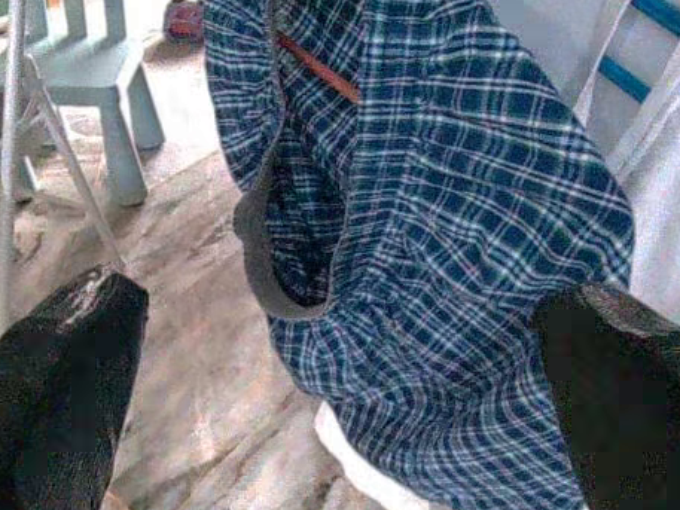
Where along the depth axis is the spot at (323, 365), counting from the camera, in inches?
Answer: 16.2 in or so.
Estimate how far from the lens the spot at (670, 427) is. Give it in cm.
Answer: Close to 7.2 cm.
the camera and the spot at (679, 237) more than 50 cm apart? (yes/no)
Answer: no
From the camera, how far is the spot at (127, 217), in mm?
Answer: That's 1279 mm.
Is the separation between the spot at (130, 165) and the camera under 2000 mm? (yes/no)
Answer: yes
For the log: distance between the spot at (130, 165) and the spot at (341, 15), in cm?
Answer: Straight line: 99.8 cm.
